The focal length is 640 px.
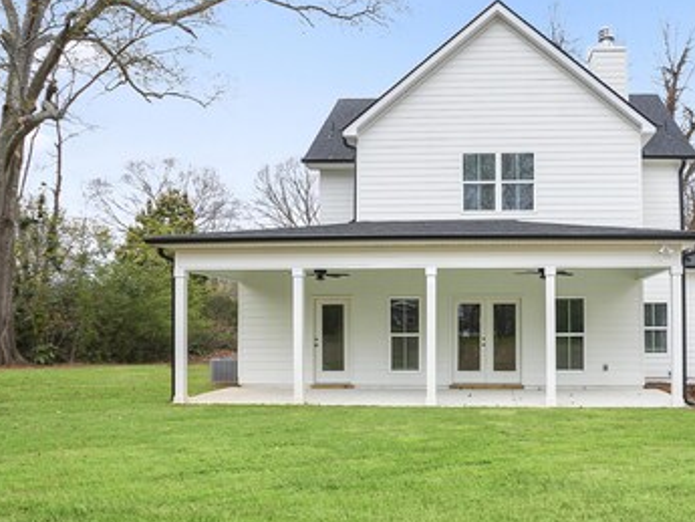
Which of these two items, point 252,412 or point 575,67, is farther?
point 575,67

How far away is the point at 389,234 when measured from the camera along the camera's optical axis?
1199 centimetres

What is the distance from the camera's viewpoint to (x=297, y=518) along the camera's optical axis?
4.75 m

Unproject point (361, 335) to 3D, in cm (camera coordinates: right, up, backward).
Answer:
(40, -177, -1522)

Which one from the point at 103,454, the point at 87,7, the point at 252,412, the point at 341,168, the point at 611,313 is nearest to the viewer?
the point at 103,454

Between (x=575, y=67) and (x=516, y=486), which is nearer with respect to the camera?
(x=516, y=486)

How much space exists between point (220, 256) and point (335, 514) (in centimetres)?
872

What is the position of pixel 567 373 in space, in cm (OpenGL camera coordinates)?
(511, -261, -1419)

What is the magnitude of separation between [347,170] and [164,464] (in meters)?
11.3

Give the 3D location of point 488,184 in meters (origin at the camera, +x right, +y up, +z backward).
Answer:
(3.32, 1.78, -14.78)

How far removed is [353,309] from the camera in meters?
15.3

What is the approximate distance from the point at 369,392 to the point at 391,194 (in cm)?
462

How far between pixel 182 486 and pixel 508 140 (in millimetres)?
11369

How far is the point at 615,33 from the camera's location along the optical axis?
17497 mm

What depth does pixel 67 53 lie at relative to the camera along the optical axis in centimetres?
2461

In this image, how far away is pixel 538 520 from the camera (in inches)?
173

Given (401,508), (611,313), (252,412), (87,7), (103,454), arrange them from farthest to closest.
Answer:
(87,7) → (611,313) → (252,412) → (103,454) → (401,508)

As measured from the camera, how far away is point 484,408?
11015 millimetres

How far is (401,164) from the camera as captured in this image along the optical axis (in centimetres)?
1524

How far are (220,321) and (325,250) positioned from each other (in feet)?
58.4

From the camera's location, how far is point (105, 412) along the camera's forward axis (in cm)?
1130

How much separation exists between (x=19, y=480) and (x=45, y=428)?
3.39 metres

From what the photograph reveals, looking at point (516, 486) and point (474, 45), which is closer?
point (516, 486)
